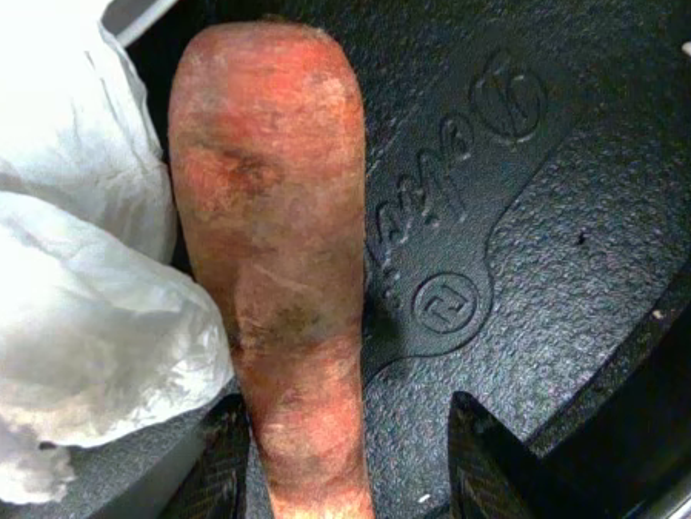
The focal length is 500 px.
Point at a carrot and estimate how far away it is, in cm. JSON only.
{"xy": [267, 113], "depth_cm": 6.4}
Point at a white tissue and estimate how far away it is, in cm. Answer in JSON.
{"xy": [40, 336], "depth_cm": 5.5}
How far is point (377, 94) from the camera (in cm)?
9.4
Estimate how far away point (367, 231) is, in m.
0.10
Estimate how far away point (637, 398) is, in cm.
11.0
